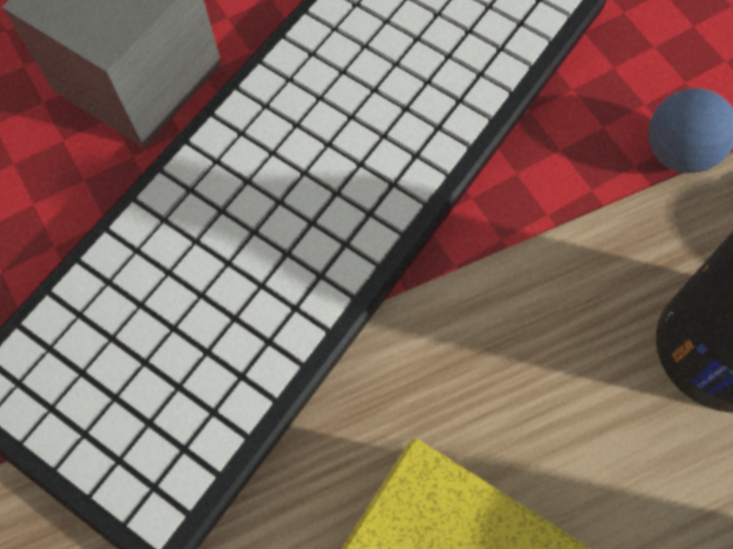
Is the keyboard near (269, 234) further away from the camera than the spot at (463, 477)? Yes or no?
yes
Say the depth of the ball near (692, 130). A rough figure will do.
~373 mm
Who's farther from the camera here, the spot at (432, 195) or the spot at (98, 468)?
the spot at (432, 195)
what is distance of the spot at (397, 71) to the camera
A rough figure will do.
~411 mm
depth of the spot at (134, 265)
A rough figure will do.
~371 mm
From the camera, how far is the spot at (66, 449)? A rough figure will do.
~339 mm
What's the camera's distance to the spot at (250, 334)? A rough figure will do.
~357 mm
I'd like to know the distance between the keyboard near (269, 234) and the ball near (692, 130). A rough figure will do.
~198 mm
